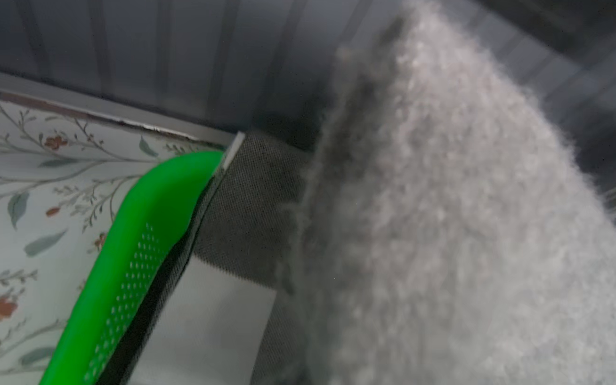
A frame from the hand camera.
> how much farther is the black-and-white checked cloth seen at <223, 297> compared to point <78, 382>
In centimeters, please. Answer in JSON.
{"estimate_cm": 4.7}
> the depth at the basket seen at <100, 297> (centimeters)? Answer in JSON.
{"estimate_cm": 23.1}
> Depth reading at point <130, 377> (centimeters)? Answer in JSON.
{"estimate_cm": 23.0}
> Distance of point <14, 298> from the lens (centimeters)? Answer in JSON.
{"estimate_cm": 29.8}
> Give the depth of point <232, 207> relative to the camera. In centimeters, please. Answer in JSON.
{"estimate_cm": 28.3}
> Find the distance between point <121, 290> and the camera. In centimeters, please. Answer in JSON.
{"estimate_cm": 24.4}
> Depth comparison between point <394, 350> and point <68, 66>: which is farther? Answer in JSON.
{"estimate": "point <68, 66>"}
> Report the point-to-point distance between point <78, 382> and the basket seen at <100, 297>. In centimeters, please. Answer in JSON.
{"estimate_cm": 4.3}
